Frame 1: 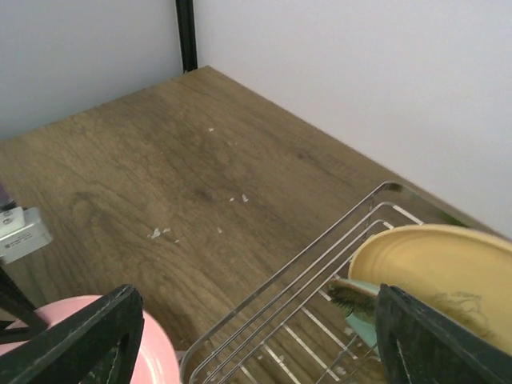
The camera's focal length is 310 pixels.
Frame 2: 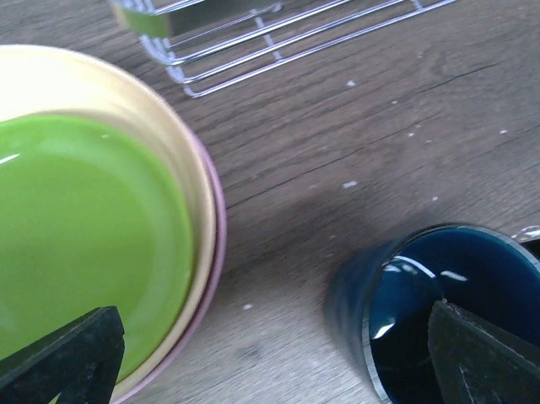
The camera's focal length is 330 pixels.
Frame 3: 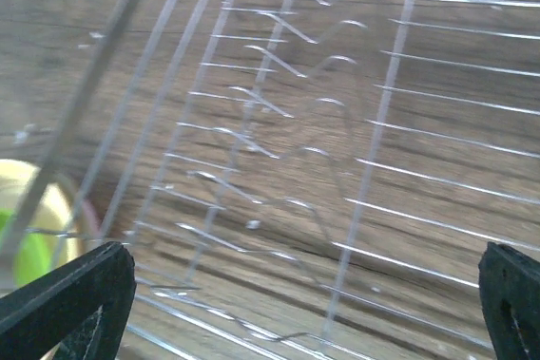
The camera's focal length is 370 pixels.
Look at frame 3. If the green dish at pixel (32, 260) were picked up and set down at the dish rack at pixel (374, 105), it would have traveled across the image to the right.
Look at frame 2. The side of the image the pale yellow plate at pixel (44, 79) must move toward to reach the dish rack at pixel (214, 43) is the right.
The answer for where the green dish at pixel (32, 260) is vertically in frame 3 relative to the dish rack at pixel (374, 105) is down.
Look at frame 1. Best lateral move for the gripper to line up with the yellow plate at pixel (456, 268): right.
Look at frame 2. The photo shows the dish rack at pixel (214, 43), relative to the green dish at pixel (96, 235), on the right.
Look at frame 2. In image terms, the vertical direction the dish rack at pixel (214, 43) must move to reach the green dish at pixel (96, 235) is down.
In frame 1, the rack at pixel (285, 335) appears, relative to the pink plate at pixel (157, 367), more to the right.
